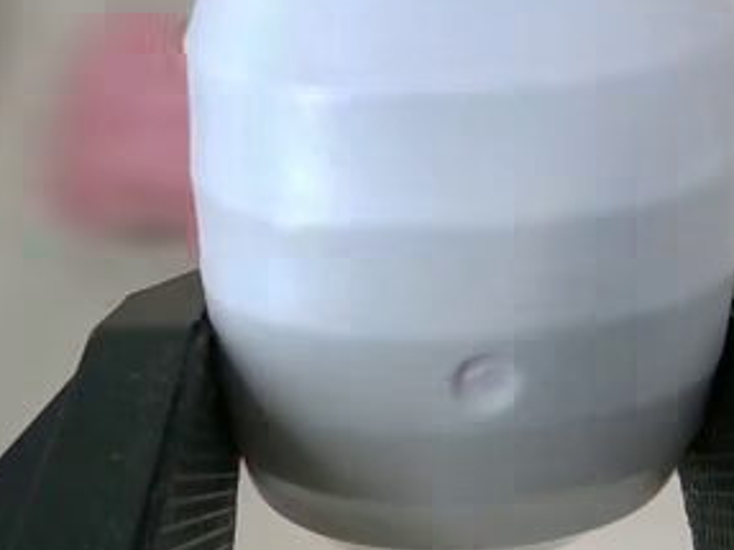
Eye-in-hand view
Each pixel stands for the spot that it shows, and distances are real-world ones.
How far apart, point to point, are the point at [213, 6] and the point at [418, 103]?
It comes to 20 mm.
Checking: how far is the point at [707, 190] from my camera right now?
Looks like 72 mm.
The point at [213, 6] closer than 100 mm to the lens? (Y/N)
Y
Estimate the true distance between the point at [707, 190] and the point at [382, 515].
I get 34 mm.
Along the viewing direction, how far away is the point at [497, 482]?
About 74 mm from the camera.
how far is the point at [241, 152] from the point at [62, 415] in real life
Straight line: 23 mm.
